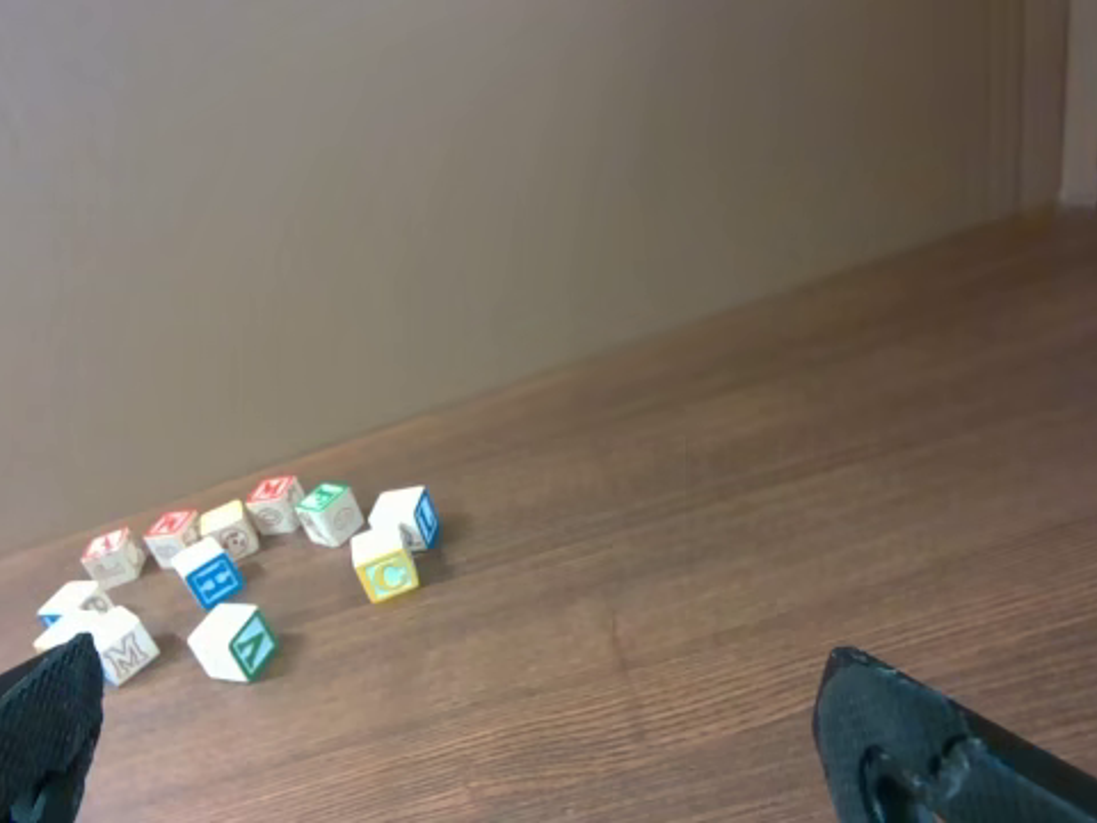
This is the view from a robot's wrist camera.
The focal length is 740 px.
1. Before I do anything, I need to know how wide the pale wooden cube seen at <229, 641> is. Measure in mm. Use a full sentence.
Edge to edge, the pale wooden cube seen at <229, 641> spans 40mm.
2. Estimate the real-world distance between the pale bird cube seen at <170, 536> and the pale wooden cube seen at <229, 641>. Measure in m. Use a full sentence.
As the crow flies, the pale bird cube seen at <170, 536> to the pale wooden cube seen at <229, 641> is 0.16m.
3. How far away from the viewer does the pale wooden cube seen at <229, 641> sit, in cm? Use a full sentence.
Relative to the camera, the pale wooden cube seen at <229, 641> sits at a depth of 39cm.
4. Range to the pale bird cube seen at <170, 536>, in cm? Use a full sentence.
From the viewpoint of this photo, the pale bird cube seen at <170, 536> is 53cm away.
